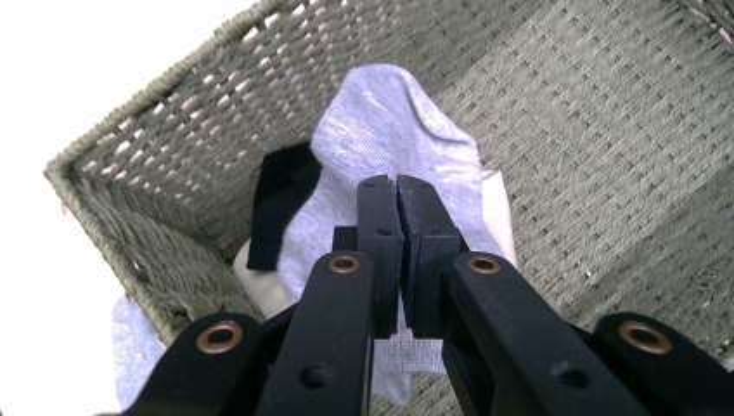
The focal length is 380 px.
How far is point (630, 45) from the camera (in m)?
0.270
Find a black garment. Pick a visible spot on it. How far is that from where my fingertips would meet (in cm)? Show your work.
Where the fingertips would meet: pixel (401, 229), depth ≈ 11.2 cm
Black garment: pixel (291, 169), depth ≈ 23.6 cm
Ahead = object depth − fingertip depth = 23.6 − 11.2 = 12.4 cm
Right of the fingertips ≈ -5.7 cm
Down from the fingertips ≈ -3.1 cm
Total distance = √(ahead² + right² + down²) = √(12.4² + (-5.7)² + (-3.1)²) = 14.0 cm
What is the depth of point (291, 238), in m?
0.163
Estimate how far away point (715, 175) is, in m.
0.248
